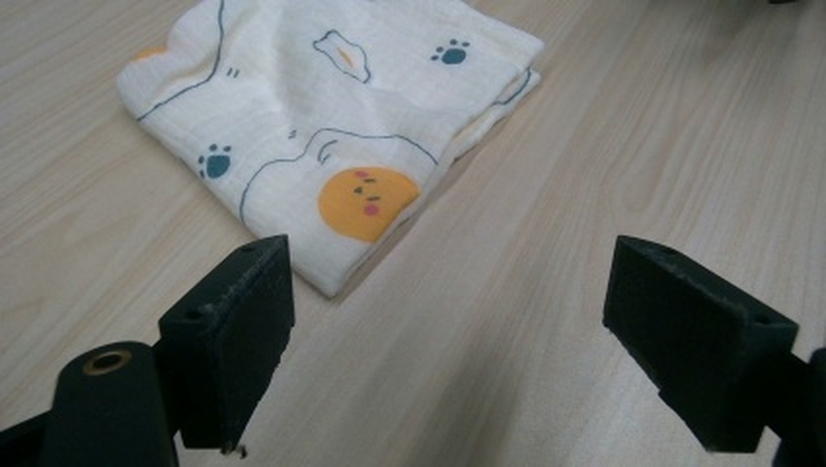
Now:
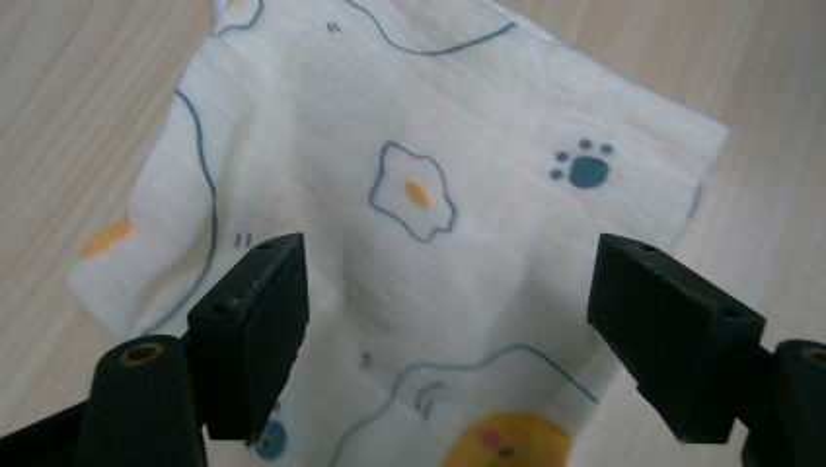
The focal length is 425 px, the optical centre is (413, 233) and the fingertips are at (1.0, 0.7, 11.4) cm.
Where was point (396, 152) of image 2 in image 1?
[337, 37]
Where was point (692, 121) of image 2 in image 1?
[520, 35]
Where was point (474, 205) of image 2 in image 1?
[382, 72]
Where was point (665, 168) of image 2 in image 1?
[501, 56]
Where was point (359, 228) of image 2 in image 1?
[304, 57]
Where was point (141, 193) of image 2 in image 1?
[179, 25]
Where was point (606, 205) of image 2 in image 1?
[462, 72]
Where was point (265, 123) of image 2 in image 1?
[263, 16]
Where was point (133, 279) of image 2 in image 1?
[160, 73]
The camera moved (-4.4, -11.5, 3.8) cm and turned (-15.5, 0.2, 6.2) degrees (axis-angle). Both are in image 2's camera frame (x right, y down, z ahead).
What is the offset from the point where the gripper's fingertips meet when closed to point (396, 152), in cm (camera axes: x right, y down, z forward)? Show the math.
Same point in image 1: (337, 37)
Lens distortion: small
With the camera's turn undone = (337, 37) rotated by (15.5, -0.2, -6.2) degrees = (290, -115)
Shift in y = -115 - 152 = -267 px
Pixels from centre = -115 - 233 = -348 px
Depth = (focal length × move down - pixels from centre × move ahead) / shift = (425 × (-11.5) - (-348) × 3.8) / (-267) = (-4887.5 - (-1322.4)) / (-267) = -3565.1 / (-267) = 13.4 cm
Right of the camera = (x - centre x) × depth / focal length = (396 - 413) × 13.4 / 425 = -0.5 cm
Down from the camera = (y - centre y) × depth / focal length = (152 - 233) × 13.4 / 425 = -2.6 cm
Offset = (right, down, depth) - fingertips = (-0.5, -2.6, 13.4) - (1.0, 0.7, 11.4) = (-1.5, -3.3, 2.0) cm
Between the fingers? no
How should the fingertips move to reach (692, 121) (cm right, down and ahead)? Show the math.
Same point in image 1: (520, 35)
Lens distortion: small
With the camera's turn undone = (520, 35) rotated by (15.5, -0.2, -6.2) degrees = (506, -143)
Shift in y = -143 - 121 = -264 px
Pixels from centre = -143 - 233 = -376 px
Depth = (focal length × move down - pixels from centre × move ahead) / shift = (425 × (-11.5) - (-376) × 3.8) / (-264) = (-4887.5 - (-1428.8)) / (-264) = -3458.7 / (-264) = 13.1 cm
Right of the camera = (x - centre x) × depth / focal length = (692 - 413) × 13.1 / 425 = 8.6 cm
Down from the camera = (y - centre y) × depth / focal length = (121 - 233) × 13.1 / 425 = -3.5 cm
Offset = (right, down, depth) - fingertips = (8.6, -3.5, 13.1) - (1.0, 0.7, 11.4) = (7.6, -4.2, 1.7) cm
Between the fingers? no
